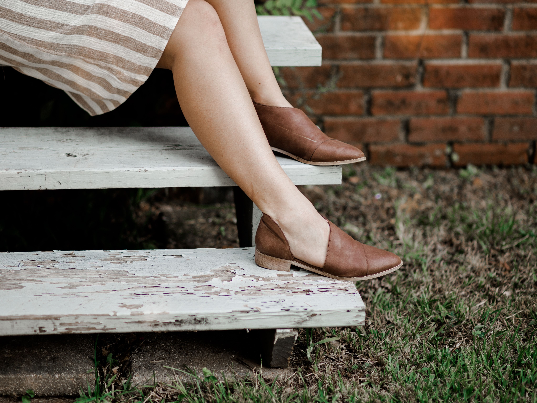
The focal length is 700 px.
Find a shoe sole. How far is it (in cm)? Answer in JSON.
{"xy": [287, 264], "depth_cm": 118.2}
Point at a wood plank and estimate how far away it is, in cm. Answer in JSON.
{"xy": [289, 42], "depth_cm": 144.3}
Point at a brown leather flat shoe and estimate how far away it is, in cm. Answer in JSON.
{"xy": [337, 254], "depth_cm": 116.3}
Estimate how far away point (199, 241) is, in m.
1.678
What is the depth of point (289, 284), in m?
1.147
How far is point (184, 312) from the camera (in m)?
1.069
